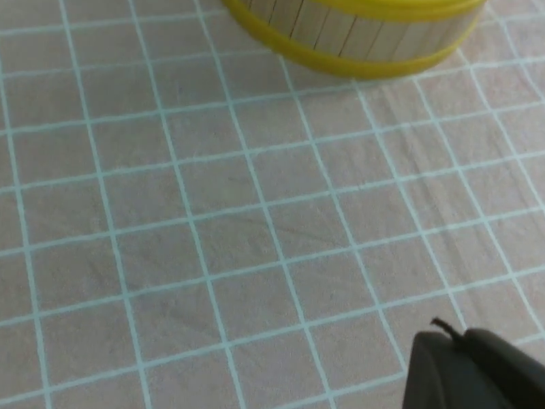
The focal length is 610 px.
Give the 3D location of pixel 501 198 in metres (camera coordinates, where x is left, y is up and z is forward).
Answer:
(-0.164, 0.004, 0.462)

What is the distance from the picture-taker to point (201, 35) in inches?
18.34

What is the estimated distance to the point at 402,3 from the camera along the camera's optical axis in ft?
1.356

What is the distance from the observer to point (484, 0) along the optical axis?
1.453 ft

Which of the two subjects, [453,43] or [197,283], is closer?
[197,283]

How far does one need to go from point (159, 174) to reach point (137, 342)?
11.3 cm

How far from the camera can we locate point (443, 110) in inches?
19.63

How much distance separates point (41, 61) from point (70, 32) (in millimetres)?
35

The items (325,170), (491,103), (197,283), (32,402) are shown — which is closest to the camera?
(32,402)

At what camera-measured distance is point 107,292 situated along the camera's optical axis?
343 mm

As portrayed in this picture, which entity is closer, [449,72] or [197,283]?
[197,283]

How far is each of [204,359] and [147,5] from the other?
27.7cm

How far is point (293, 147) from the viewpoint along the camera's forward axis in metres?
0.435

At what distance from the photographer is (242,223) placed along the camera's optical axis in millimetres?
390

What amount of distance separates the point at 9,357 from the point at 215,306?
0.379 feet

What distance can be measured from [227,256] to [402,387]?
126mm

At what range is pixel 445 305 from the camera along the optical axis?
39.8 cm

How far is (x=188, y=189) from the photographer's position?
39.2cm

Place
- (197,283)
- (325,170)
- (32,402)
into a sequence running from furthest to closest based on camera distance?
(325,170) > (197,283) > (32,402)

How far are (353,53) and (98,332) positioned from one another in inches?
10.41

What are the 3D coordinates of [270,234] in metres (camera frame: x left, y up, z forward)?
(0.002, -0.019, 0.392)

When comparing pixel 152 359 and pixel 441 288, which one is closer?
pixel 152 359

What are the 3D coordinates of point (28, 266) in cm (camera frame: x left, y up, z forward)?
(13.8, -3.5, 33.8)
